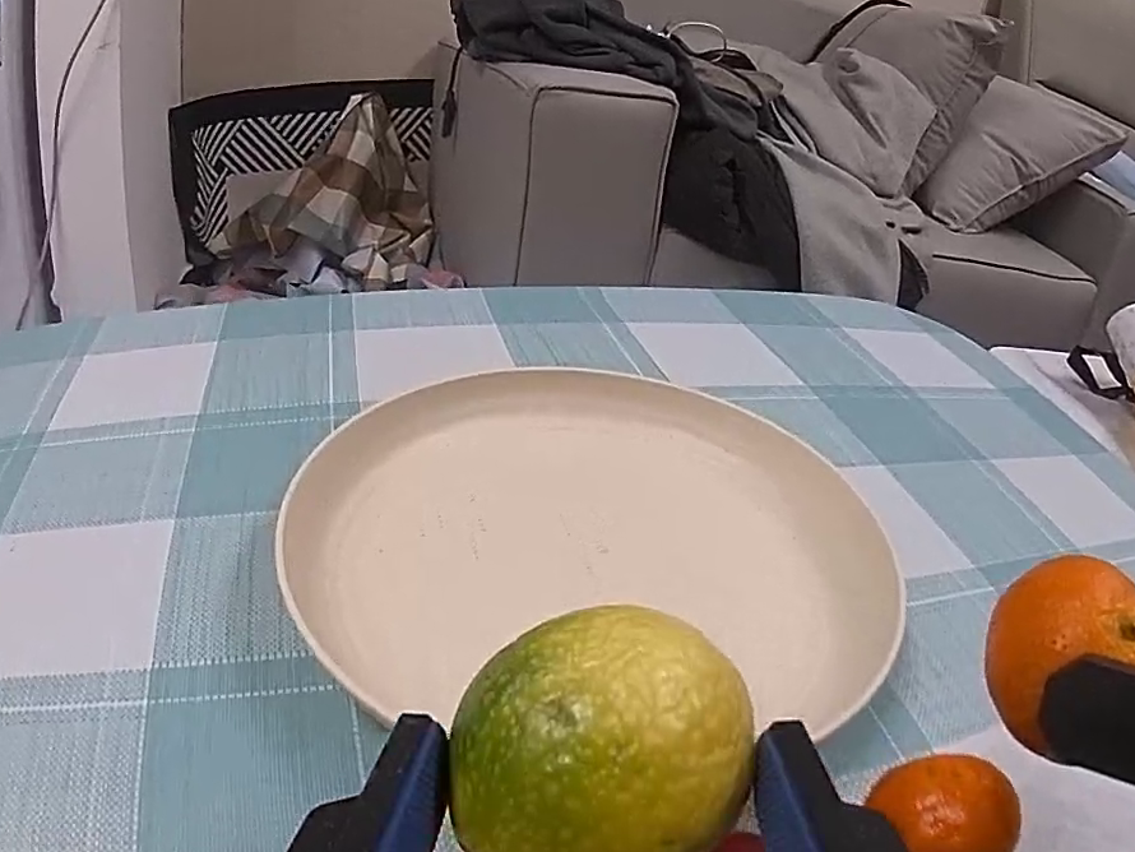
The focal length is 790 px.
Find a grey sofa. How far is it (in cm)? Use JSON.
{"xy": [1000, 290], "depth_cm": 119.2}
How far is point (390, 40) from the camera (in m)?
1.292
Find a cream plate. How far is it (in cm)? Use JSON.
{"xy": [594, 523], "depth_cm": 27.6}
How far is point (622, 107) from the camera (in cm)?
81.2
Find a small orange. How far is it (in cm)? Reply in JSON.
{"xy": [945, 818], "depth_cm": 15.6}
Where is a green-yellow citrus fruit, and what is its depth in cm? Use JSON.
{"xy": [602, 754], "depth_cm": 10.4}
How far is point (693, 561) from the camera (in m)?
0.269
